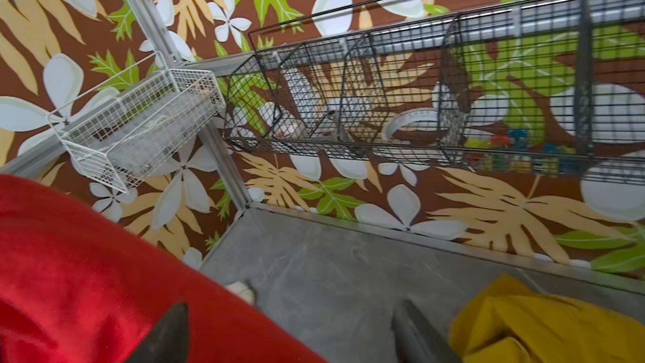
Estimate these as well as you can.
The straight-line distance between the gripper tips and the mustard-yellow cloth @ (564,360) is 39.7 cm.
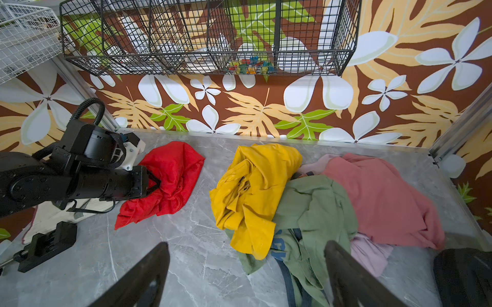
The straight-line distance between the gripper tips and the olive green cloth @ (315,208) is 26.9 cm.
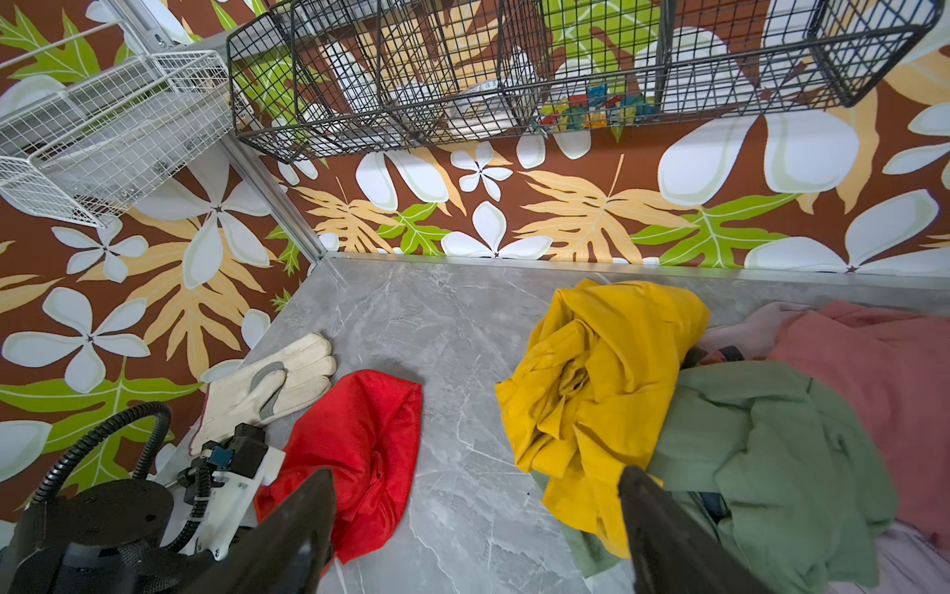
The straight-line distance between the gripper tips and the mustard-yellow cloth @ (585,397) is 24.9 cm.
